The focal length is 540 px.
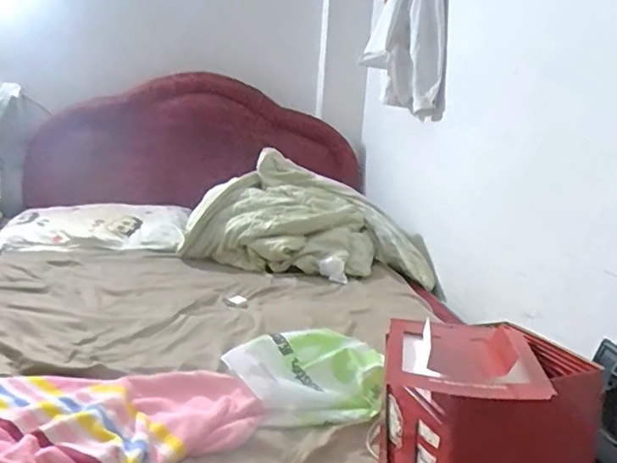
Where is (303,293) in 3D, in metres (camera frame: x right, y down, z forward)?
(-0.014, 0.190, 1.661)

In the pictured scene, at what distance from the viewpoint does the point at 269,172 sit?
6.773 ft

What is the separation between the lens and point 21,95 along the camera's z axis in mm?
2231

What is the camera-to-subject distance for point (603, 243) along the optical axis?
1.345 meters

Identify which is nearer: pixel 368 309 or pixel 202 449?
pixel 202 449

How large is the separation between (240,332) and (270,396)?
1.144ft

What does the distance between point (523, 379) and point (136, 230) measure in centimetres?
164.2

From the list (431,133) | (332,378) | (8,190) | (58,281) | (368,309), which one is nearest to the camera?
(332,378)

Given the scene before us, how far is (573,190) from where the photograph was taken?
1435mm

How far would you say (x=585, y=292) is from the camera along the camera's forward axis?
4.594 feet

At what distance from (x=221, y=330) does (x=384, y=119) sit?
3.930ft

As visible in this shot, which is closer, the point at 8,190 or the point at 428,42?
the point at 428,42

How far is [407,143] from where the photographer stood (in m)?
1.993

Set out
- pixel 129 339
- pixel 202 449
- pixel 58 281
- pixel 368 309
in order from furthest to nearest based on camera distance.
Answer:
pixel 58 281, pixel 368 309, pixel 129 339, pixel 202 449

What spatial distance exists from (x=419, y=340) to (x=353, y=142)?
1.764m

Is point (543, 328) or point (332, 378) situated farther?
point (543, 328)

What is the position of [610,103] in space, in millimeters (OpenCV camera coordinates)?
(760, -321, 1369)

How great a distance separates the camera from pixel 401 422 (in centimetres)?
80.3

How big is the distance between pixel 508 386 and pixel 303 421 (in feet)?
1.493

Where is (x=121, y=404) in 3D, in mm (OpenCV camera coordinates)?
(-317, 292, 923)

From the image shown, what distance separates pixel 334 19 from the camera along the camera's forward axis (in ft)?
7.574

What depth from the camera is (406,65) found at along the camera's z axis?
1767mm

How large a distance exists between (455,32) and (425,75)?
0.152 m
